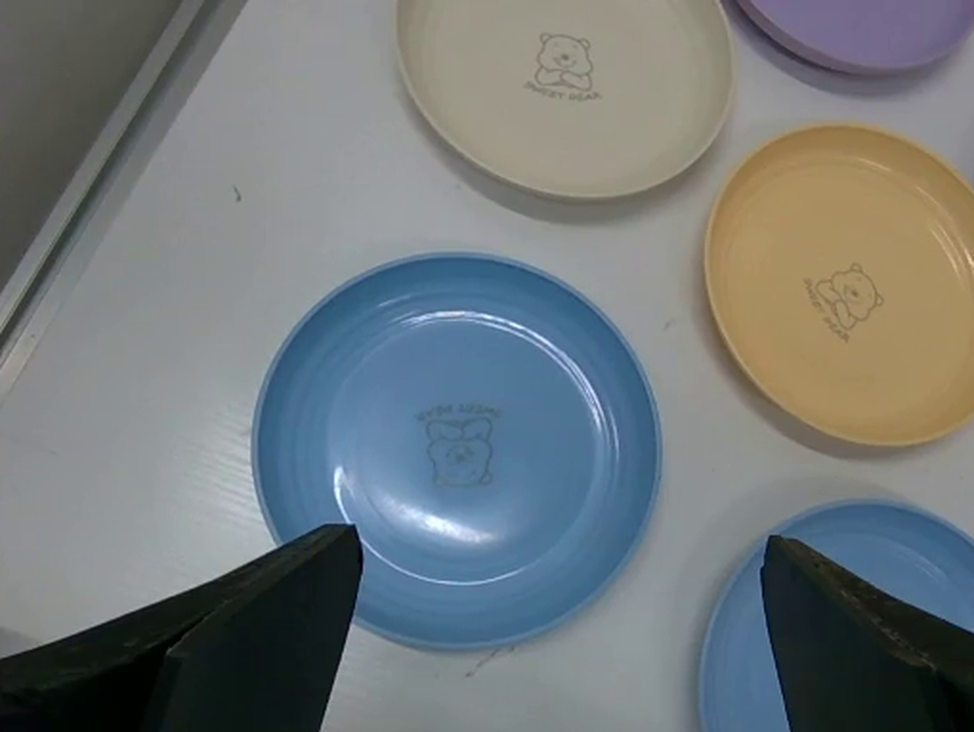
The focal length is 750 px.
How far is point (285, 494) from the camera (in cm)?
35.4
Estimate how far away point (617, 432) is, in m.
0.396
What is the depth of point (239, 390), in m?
0.375
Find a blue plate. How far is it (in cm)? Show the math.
Pixel: (457, 409)
Edge pixels: (318, 306), (602, 590)
Span in pixels = sqrt((602 - 318)^2 + (590 - 306)^2) = 402 px
Physical span ≈ 19.6 cm
Distance = focal length * physical span / span in pixels = 750 * 19.6 / 402 = 36.6 cm
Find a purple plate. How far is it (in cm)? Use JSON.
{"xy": [850, 37], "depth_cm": 48.3}
